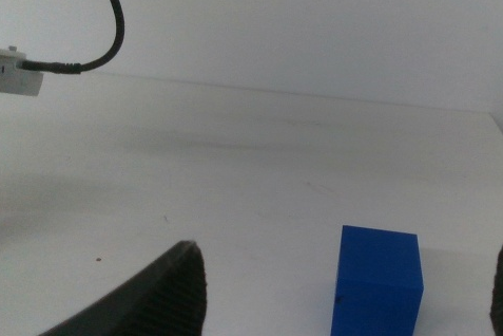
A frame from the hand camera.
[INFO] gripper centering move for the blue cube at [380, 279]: right: 24 mm and down: 88 mm
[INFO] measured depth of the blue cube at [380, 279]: 265 mm
